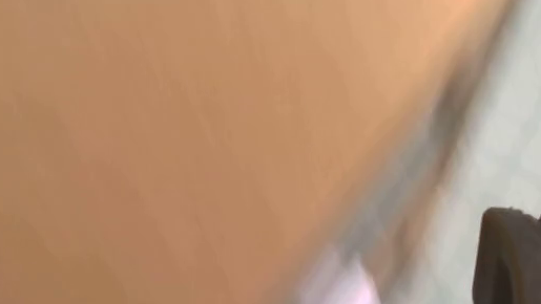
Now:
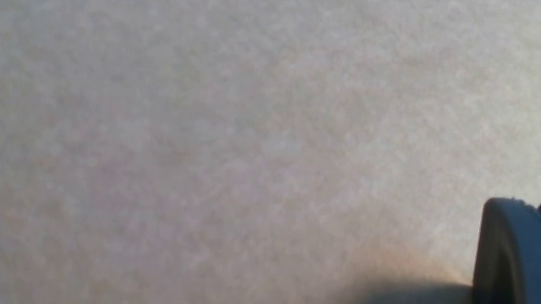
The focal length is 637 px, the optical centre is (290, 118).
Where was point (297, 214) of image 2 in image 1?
[110, 206]
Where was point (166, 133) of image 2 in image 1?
[20, 183]
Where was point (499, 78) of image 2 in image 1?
[268, 56]
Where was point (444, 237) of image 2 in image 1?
[214, 187]
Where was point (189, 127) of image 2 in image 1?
[35, 174]
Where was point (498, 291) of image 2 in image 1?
on the gripper
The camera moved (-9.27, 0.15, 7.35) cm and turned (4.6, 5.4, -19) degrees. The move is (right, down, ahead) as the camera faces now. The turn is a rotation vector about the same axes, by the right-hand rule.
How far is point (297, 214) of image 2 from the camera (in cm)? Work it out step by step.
Match in image 1: (110, 206)
Lens distortion: small
Without the rotation = (110, 206) rotated by (-4.6, -5.4, 19) degrees = (13, 185)
Parallax in x = 13 − 297 = -284 px
Pixels from centre = 13 − 290 = -277 px
Depth = (focal length × move right − pixels from centre × move ahead) / parallax = (637 × (-9.27) − (-277) × 7.35) / (-284) = (-5904.99 − (-2035.95)) / (-284) = -3869.04 / (-284) = 13.6 cm
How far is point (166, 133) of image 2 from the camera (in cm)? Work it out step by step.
Match in image 1: (20, 183)
Lens distortion: small
Without the rotation = (20, 183) rotated by (-4.6, -5.4, 19) degrees = (-70, 131)
Parallax in x = -70 − 166 = -236 px
Pixels from centre = -70 − 290 = -360 px
Depth = (focal length × move right − pixels from centre × move ahead) / parallax = (637 × (-9.27) − (-360) × 7.35) / (-236) = (-5904.99 − (-2646)) / (-236) = -3258.99 / (-236) = 13.8 cm
